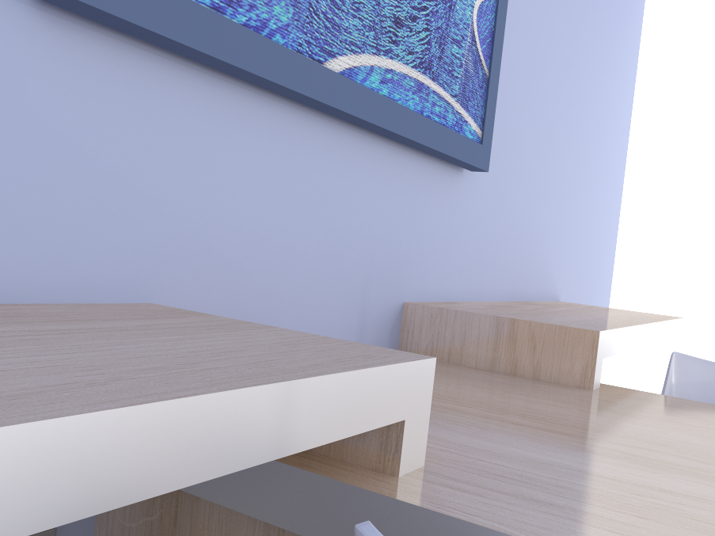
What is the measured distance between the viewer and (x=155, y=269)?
1.02 metres

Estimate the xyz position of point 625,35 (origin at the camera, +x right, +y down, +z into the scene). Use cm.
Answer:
(124, -108, 322)

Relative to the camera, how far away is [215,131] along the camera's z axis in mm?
1096

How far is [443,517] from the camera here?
64cm

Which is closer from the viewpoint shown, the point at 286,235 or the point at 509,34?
the point at 286,235

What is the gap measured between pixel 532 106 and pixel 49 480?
2.13 metres

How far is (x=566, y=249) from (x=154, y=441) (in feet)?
8.28

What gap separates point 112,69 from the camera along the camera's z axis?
929 mm

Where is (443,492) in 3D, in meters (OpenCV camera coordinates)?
(0.09, 0.22, 0.70)

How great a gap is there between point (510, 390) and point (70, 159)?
86 cm

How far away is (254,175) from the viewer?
3.88 ft

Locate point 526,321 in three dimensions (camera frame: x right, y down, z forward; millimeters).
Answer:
(365, 116, 1509)

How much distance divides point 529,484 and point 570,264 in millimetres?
2210

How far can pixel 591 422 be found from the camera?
111cm

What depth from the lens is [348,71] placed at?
4.13ft

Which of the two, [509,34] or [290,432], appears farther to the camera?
[509,34]

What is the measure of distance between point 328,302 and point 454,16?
0.72 metres

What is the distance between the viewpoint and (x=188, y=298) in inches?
42.7

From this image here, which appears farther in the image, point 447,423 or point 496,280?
point 496,280

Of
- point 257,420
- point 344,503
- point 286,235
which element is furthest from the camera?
point 286,235

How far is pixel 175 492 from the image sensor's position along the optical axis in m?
0.90

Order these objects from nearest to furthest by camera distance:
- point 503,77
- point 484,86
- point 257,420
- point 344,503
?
1. point 257,420
2. point 344,503
3. point 484,86
4. point 503,77

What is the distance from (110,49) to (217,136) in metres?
0.22
